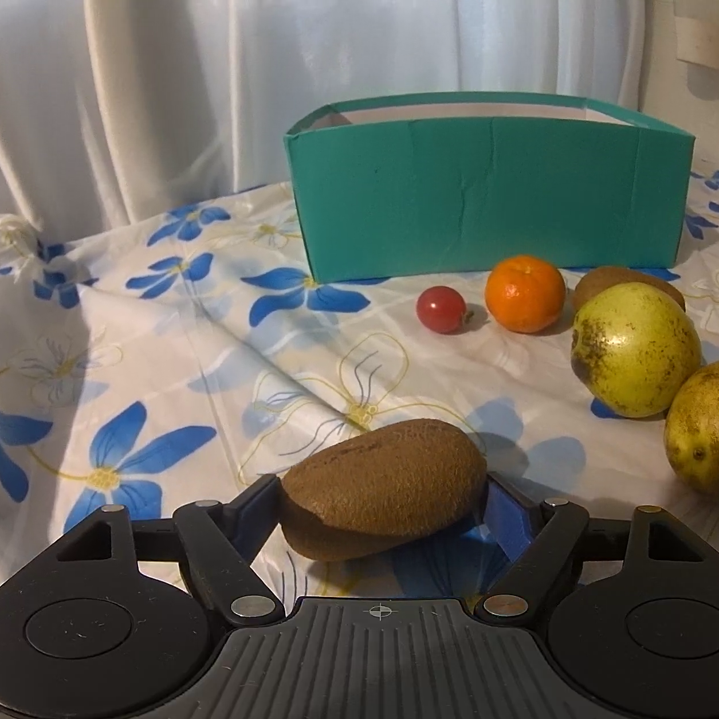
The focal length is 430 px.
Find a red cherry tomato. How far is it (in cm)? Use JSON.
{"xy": [439, 310], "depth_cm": 22.7}
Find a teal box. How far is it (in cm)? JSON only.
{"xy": [487, 201], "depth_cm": 24.9}
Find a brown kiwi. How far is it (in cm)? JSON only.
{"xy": [384, 495], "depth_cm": 12.0}
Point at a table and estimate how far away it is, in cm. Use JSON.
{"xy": [149, 344], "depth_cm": 26.8}
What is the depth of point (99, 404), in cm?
22.9
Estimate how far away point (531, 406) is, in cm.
18.9
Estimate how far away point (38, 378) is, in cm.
24.7
